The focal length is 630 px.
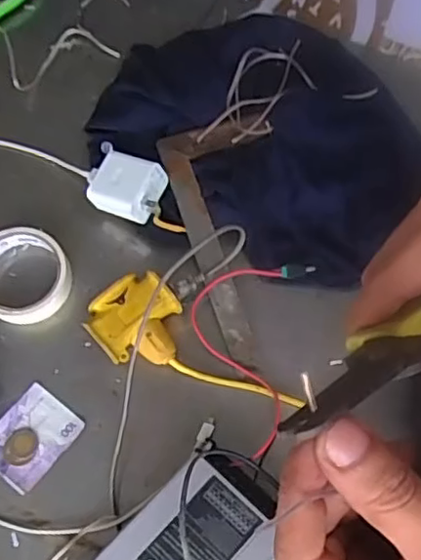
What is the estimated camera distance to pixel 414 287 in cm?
24.3

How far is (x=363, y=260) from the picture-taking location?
0.61m

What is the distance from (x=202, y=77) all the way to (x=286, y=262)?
20.6cm

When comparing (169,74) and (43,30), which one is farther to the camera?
(43,30)

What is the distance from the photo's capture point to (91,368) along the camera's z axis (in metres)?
0.59

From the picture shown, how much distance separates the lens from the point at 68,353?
1.971 feet

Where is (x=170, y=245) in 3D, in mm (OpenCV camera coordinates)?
(-40, -32, 652)

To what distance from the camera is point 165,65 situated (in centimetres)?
67.4

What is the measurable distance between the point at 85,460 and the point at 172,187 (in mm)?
271

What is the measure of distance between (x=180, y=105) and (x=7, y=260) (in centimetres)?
23.0

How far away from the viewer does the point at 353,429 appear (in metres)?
0.19

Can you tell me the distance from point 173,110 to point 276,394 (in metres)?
0.30

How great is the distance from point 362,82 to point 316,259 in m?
0.19

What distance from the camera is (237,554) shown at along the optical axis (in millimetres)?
479

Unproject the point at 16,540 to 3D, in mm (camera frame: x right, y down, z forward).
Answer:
(-171, 230, 535)

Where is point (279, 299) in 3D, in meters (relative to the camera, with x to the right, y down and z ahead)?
(0.068, 0.021, 0.604)

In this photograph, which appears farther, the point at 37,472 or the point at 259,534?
the point at 37,472

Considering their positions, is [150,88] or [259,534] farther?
[150,88]

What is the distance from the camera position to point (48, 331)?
613mm

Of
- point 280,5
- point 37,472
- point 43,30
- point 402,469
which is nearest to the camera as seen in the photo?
point 402,469

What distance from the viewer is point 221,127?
0.64 m

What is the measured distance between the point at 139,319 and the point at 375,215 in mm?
251

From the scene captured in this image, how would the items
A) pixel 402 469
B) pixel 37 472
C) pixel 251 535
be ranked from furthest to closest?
pixel 37 472 > pixel 251 535 > pixel 402 469
